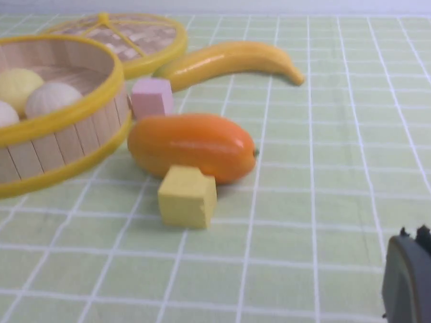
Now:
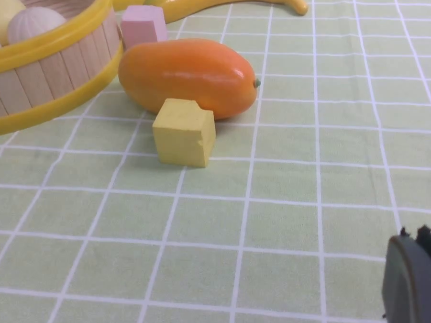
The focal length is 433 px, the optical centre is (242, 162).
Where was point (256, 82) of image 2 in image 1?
[255, 151]
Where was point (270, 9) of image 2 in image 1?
[270, 80]
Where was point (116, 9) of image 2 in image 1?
[126, 79]
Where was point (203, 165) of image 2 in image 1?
[204, 228]
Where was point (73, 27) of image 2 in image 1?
[88, 102]
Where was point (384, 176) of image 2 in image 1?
[377, 239]
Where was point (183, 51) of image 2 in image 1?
[188, 121]
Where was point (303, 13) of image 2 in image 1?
[300, 84]
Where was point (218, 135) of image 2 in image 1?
[219, 198]
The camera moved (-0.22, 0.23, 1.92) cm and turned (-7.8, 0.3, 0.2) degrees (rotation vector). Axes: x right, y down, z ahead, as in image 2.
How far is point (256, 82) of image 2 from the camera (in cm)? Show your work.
In image 1: (255, 151)
Lens distortion: small
With the camera's turn undone = (255, 151) rotated by (7.8, -0.3, -0.2) degrees = (253, 91)
Disparity in y = 91 − 82 = 9 px, too small to triangulate
Depth ≈ 32.8 cm
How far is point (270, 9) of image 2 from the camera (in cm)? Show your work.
In image 1: (270, 80)
Lens distortion: small
With the camera's turn undone = (270, 80) rotated by (7.8, -0.3, -0.2) degrees = (268, 17)
Disparity in y = 17 − 9 = 8 px, too small to triangulate
Depth ≈ 50.0 cm
